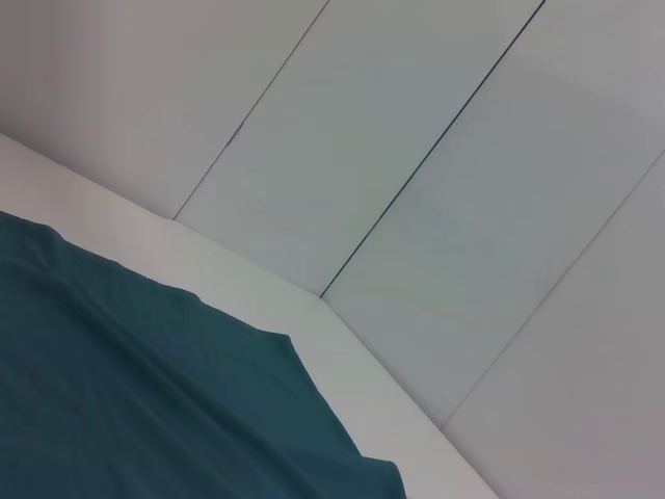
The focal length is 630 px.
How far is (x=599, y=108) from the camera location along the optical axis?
1.011m

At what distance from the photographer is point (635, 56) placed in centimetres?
99.7

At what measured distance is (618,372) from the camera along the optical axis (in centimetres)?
87.7

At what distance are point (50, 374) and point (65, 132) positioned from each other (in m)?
0.521

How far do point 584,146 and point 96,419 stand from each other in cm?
85.4

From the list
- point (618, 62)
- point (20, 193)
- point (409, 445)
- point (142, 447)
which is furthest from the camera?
point (618, 62)

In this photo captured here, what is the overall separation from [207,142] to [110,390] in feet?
1.893

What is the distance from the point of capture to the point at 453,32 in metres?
1.092

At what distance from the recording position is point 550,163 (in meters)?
1.038

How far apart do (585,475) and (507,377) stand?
0.572 ft

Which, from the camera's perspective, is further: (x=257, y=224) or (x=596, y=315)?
(x=257, y=224)

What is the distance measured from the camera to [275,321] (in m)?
0.918

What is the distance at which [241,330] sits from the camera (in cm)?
77.1

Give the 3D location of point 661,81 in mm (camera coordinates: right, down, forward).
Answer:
(504, -259, 960)

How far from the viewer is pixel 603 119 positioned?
1001 mm

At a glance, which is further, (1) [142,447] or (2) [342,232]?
(2) [342,232]

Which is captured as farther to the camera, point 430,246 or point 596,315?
point 430,246

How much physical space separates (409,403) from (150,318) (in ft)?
1.789

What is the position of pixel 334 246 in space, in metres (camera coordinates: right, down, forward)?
(0.016, -0.014, 1.220)

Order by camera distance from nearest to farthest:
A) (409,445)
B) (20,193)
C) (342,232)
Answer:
(20,193) < (409,445) < (342,232)

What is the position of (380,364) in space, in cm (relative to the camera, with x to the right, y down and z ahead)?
(9.9, 19.7, 113.2)

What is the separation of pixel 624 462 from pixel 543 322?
22.1cm

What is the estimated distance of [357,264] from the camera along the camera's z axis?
123.9cm
